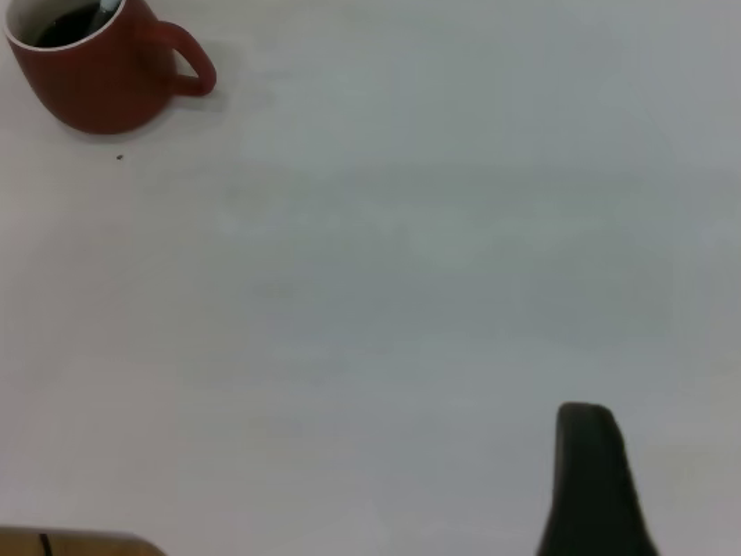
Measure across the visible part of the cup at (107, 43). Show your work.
Real span ≈ 9.4 cm
Endpoints: (45, 106), (147, 4)
Span in pixels = √((147 − 45)² + (106 − 4)²) = 144 px
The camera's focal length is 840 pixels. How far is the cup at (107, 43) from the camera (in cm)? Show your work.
Distance from the camera = focal length × real span ÷ span in pixels = 840 × 9.4 ÷ 144 = 54.8 cm
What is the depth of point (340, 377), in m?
0.488
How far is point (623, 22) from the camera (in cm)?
61.2
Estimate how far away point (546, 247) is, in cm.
52.6
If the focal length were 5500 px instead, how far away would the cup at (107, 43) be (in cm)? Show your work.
Distance from the camera = focal length × real span ÷ span in pixels = 5500 × 9.4 ÷ 144 = 359.0 cm
